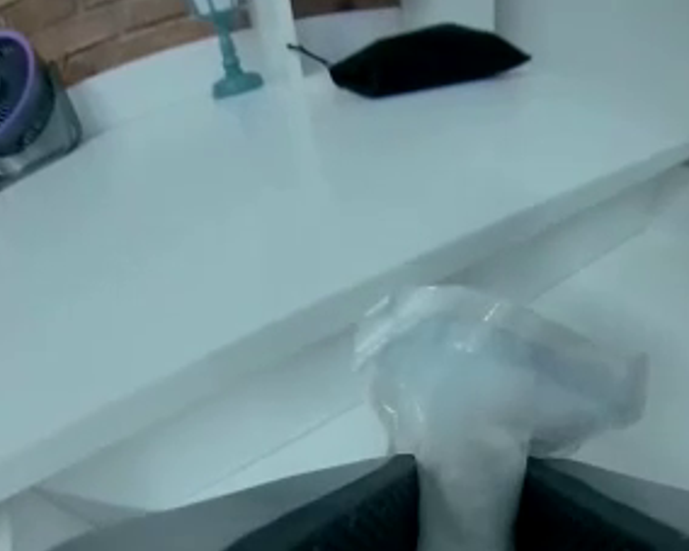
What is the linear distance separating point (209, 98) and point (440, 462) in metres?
0.555

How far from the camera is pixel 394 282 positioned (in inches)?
5.92

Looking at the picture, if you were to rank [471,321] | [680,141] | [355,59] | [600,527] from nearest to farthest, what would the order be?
[600,527] < [471,321] < [680,141] < [355,59]

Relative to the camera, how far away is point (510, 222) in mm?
160

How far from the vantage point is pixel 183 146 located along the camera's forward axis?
331mm

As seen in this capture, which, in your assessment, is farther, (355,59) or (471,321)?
(355,59)

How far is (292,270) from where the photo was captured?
0.157 metres

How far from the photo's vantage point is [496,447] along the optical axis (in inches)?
3.17

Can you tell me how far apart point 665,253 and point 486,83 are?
257 millimetres

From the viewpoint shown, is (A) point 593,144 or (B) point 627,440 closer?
(B) point 627,440

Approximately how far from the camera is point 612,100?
0.269 m

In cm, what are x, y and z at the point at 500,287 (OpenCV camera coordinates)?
(10.4, 0.8, 23.0)

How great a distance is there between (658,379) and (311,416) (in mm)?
234

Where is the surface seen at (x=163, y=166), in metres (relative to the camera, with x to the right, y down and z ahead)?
(-0.150, -0.087, 0.299)

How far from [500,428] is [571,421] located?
21 mm

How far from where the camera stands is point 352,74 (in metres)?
0.346

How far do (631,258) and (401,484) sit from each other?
31.9 cm

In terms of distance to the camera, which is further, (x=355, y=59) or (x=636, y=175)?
(x=355, y=59)

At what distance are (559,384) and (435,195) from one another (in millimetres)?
120

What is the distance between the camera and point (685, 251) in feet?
0.832

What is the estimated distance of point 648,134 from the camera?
20.5 cm

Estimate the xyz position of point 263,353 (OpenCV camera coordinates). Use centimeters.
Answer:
(-3.2, 2.9, 14.4)

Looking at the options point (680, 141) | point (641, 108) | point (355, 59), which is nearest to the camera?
point (680, 141)
